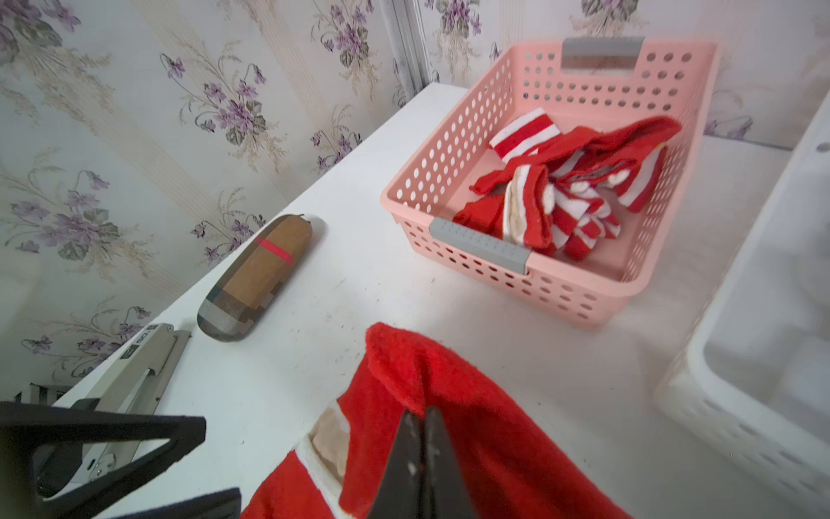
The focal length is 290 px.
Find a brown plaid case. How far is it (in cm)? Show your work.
Position in the image: (246, 289)
Edges: (234, 260), (277, 293)
Size in the image = √((277 − 234)² + (293 − 260)²) = 54 px
Real size ≈ 5.9 cm
Distance = focal length × real size / size in the image = 290 × 5.9 / 54 = 31.7 cm
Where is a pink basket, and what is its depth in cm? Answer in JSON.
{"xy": [644, 94], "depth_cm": 32.7}
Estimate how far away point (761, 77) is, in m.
0.289
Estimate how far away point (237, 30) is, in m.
0.380
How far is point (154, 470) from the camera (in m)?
0.151
